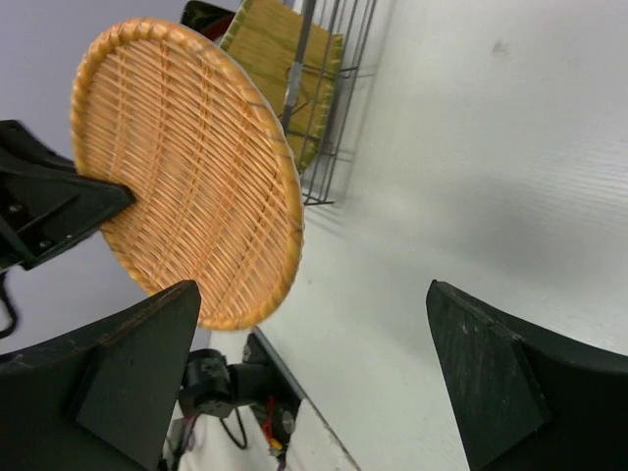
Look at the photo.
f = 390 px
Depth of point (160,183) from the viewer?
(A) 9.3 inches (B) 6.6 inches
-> (A)
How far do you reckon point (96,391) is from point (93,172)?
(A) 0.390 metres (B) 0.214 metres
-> (B)
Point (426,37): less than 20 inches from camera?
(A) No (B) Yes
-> (B)
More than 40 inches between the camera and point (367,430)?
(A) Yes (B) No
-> (B)
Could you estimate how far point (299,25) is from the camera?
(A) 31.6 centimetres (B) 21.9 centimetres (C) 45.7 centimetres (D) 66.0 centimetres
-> (C)
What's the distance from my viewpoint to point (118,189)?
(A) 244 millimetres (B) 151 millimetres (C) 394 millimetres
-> (A)
